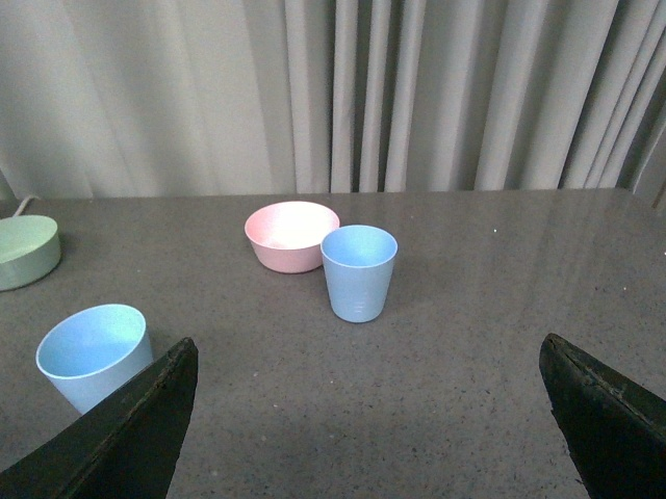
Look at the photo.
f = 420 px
* **depth at the green bowl seen at (x=28, y=236):** 556 mm
* **depth at the pink bowl seen at (x=285, y=233):** 576 mm
* **depth at the cup seen at (x=357, y=252):** 456 mm
